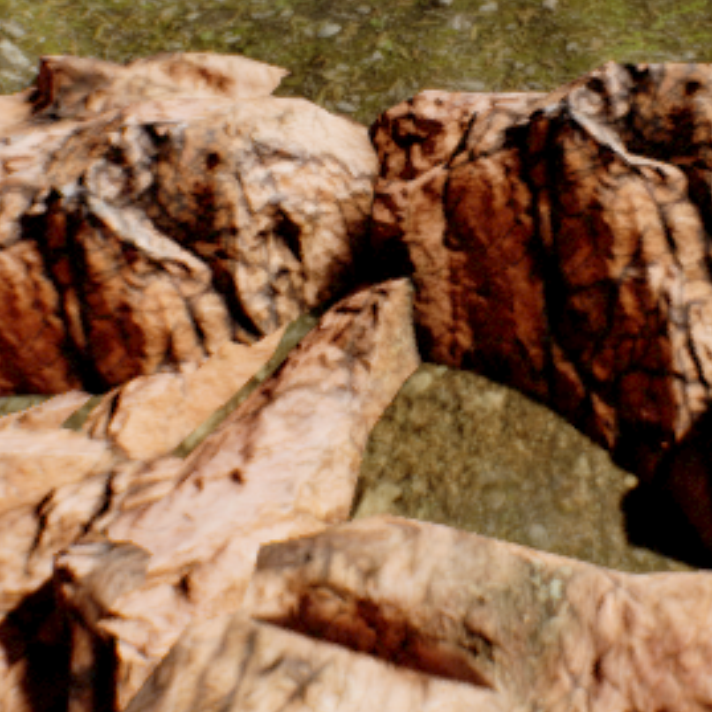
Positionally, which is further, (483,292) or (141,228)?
(141,228)

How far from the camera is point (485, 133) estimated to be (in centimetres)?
2790

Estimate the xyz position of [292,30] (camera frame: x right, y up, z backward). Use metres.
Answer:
(-3.64, 17.83, -44.93)

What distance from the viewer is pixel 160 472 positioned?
26129mm

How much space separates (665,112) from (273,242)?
1378 centimetres

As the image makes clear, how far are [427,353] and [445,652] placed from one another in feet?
32.4

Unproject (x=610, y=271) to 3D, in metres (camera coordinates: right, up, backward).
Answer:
(7.35, 2.42, -23.94)

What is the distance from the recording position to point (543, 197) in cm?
2561

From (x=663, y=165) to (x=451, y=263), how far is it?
24.3 ft

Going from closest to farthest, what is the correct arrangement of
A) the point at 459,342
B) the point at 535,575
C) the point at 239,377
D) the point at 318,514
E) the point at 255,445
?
the point at 535,575
the point at 318,514
the point at 255,445
the point at 459,342
the point at 239,377

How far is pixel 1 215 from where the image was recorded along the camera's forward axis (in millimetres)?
29504

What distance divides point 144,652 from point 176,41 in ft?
116

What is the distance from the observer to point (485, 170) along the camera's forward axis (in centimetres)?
2706

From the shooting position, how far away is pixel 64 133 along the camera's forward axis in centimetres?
3170

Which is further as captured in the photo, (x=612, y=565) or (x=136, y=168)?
(x=136, y=168)

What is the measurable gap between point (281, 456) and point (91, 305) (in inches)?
355

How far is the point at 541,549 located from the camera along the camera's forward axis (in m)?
22.0

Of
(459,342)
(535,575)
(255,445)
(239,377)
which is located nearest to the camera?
(535,575)

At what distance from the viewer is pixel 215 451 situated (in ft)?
84.3

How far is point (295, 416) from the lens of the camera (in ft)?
84.8

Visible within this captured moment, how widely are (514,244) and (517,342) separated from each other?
302 centimetres

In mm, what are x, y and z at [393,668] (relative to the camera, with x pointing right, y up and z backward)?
(937, -6330, -19912)

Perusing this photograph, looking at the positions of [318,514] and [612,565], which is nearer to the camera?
[612,565]
